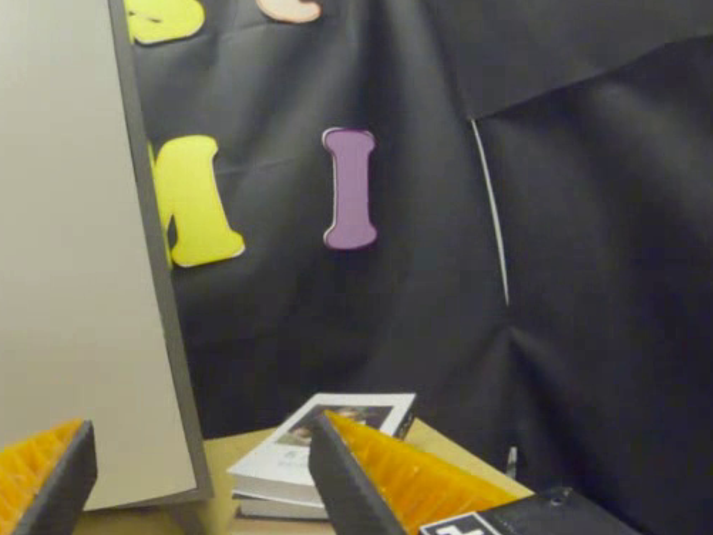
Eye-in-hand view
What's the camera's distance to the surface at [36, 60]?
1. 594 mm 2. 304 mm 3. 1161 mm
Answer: 2. 304 mm
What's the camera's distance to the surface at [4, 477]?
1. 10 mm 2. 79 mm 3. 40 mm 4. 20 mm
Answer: 2. 79 mm
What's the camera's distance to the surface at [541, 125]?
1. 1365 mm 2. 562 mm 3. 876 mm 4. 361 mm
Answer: 3. 876 mm
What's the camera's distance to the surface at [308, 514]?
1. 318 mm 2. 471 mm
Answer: 2. 471 mm
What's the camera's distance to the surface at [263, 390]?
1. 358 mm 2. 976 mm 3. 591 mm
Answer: 2. 976 mm
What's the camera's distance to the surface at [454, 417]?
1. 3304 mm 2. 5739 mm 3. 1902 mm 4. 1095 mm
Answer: 4. 1095 mm
